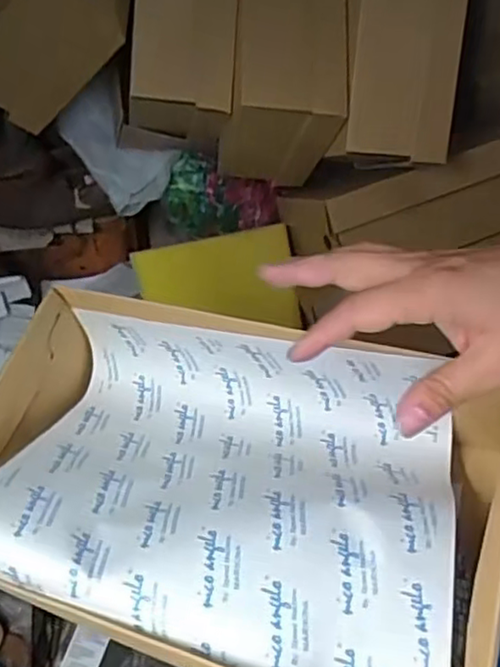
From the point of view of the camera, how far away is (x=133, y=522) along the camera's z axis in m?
0.39

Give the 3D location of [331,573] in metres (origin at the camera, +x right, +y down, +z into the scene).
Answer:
(0.044, 0.130, 0.357)

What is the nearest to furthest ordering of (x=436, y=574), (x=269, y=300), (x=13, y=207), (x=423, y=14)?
(x=436, y=574) < (x=269, y=300) < (x=13, y=207) < (x=423, y=14)

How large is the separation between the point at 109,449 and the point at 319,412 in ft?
0.50

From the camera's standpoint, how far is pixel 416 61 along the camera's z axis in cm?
134.7

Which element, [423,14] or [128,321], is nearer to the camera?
[128,321]

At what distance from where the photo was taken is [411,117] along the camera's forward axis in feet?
5.11

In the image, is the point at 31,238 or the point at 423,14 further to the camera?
the point at 423,14

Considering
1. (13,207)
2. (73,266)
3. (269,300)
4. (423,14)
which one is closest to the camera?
(269,300)

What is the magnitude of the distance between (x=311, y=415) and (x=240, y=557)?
14.3 cm

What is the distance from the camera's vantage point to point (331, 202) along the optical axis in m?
0.80

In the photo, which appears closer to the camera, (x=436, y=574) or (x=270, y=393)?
(x=436, y=574)

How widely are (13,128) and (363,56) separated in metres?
0.74

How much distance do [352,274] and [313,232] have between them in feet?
1.73

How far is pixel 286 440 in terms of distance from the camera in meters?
0.48

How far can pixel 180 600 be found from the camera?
34.7 cm

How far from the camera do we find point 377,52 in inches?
50.81

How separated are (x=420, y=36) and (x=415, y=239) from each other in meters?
0.62

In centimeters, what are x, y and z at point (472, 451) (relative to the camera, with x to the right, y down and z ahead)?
(15.4, 8.2, 46.0)

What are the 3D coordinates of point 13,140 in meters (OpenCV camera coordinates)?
(-0.325, -0.265, 0.887)

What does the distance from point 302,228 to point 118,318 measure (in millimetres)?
465

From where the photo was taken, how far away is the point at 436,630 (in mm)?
333

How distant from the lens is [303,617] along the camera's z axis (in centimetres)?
34.4
